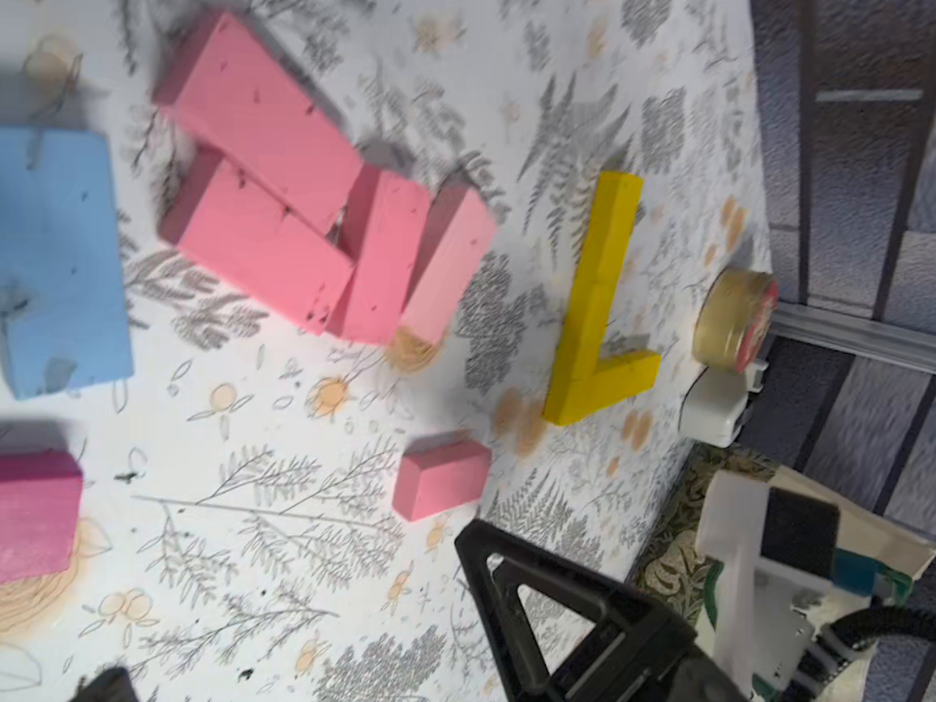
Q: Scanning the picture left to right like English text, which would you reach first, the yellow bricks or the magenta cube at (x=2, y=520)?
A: the magenta cube
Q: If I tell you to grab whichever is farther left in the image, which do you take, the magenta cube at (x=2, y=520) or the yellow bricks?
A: the magenta cube
